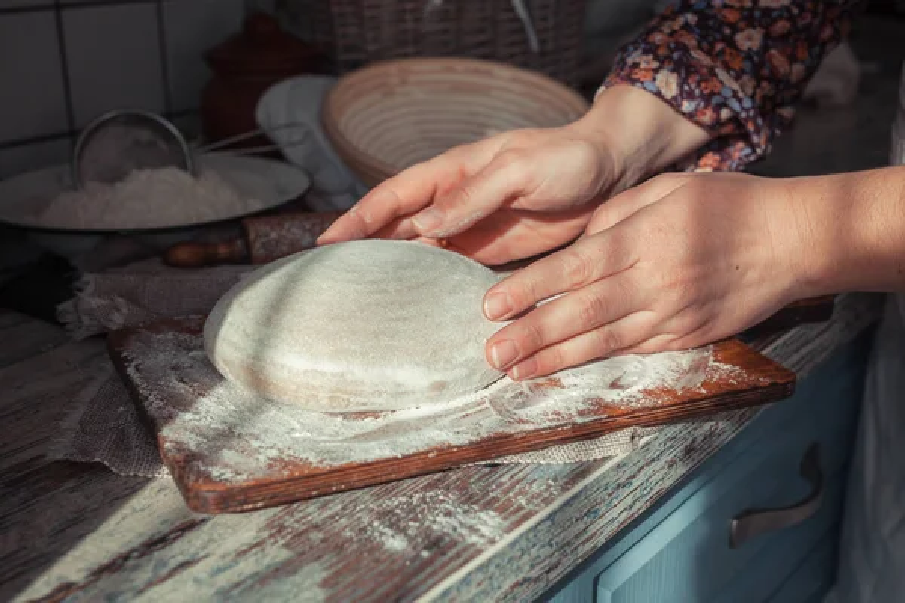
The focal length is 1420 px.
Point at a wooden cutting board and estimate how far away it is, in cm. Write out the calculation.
Location: (404, 445)
Edges: (151, 427), (791, 391)
Size in pixels = √((791 − 151)² + (427 − 391)²) = 641 px
Physical size ≈ 37.3 cm
Depth = focal length × physical size / size in pixels = 1420 × 37.3 / 641 = 82.6 cm
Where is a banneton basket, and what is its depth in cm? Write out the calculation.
Location: (436, 110)
Edges: (325, 125), (575, 92)
Size in pixels = √((575 − 325)² + (125 − 92)²) = 252 px
Physical size ≈ 23.9 cm
Depth = focal length × physical size / size in pixels = 1420 × 23.9 / 252 = 134.7 cm
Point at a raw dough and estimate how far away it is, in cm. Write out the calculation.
Location: (358, 327)
Edges: (204, 333), (500, 324)
Size in pixels = √((500 − 204)² + (333 − 324)²) = 296 px
Physical size ≈ 17.7 cm
Depth = focal length × physical size / size in pixels = 1420 × 17.7 / 296 = 84.9 cm
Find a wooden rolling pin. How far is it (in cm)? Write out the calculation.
Location: (255, 240)
Edges: (165, 263), (341, 214)
Size in pixels = √((341 − 165)² + (263 − 214)²) = 183 px
Physical size ≈ 13.6 cm
Depth = focal length × physical size / size in pixels = 1420 × 13.6 / 183 = 105.5 cm
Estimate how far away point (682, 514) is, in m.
0.917
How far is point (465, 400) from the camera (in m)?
0.858
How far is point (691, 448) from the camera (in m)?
0.882
